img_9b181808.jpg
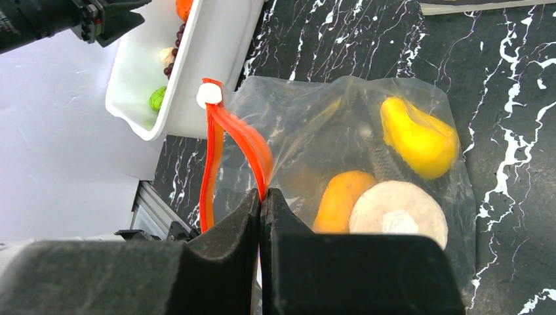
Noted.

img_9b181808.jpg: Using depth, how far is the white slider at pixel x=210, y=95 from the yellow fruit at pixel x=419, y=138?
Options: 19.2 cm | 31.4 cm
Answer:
19.2 cm
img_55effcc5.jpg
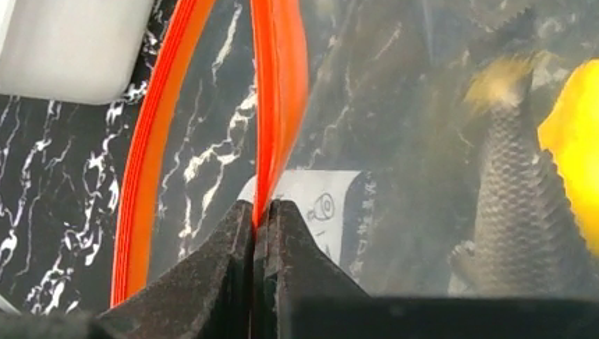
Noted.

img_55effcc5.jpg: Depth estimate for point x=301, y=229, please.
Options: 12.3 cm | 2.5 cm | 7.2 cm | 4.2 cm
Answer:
12.3 cm
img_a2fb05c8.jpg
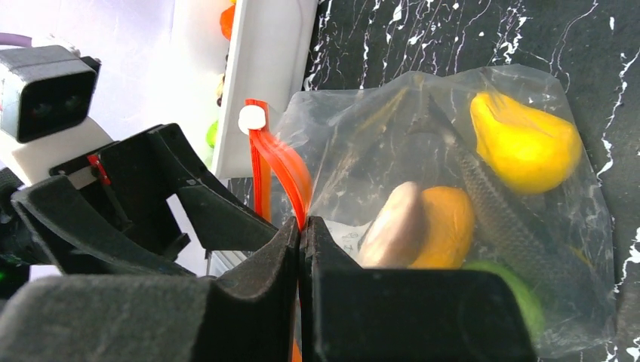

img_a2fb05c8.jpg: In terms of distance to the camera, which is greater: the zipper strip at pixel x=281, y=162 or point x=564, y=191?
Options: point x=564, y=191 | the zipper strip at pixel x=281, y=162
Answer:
point x=564, y=191
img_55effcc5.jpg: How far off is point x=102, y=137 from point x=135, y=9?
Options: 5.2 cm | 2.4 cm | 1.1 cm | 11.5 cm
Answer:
11.5 cm
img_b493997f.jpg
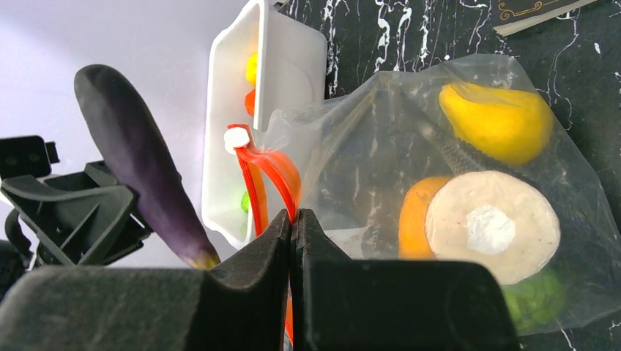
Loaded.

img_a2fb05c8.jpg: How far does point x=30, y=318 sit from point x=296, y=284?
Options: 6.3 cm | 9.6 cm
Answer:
9.6 cm
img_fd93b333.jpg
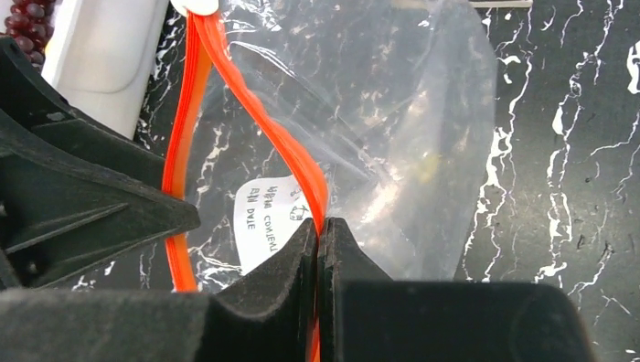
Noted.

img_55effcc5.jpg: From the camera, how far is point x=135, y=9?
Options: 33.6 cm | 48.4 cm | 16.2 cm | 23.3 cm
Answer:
48.4 cm
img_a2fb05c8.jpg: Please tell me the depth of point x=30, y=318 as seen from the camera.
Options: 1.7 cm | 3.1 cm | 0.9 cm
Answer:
3.1 cm
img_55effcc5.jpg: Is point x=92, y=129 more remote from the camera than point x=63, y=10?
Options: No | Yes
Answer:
Yes
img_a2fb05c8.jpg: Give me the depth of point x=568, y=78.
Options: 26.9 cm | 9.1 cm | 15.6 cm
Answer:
26.9 cm
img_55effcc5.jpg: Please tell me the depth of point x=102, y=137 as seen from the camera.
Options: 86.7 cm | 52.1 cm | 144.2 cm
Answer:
52.1 cm
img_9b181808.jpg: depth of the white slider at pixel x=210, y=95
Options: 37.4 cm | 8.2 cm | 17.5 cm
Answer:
17.5 cm
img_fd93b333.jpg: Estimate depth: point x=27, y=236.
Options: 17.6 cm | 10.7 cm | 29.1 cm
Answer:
17.6 cm
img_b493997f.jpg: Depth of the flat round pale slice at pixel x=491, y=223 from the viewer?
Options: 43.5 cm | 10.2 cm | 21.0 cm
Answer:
21.0 cm
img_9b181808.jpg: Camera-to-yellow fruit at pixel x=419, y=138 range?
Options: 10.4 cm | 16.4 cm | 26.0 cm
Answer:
26.0 cm
